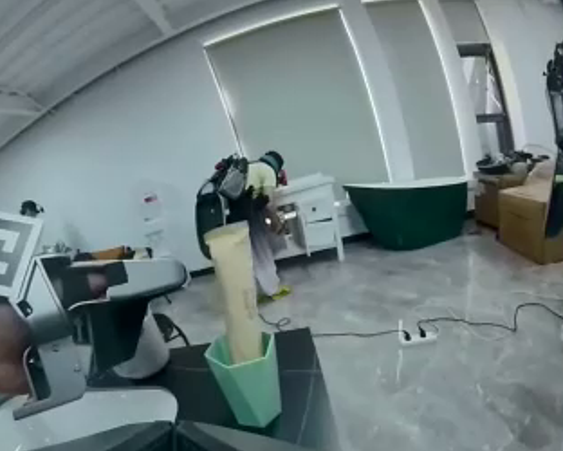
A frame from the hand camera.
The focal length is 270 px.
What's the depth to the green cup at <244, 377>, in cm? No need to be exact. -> The camera is 22 cm from the green cup at <244, 377>.
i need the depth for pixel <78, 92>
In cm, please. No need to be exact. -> Its depth is about 267 cm.
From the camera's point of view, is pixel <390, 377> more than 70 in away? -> no
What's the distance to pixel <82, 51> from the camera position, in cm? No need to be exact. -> Pixel <82, 51> sits about 224 cm away.
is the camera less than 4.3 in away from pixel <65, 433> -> no
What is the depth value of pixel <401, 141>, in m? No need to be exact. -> The depth is 3.17 m.
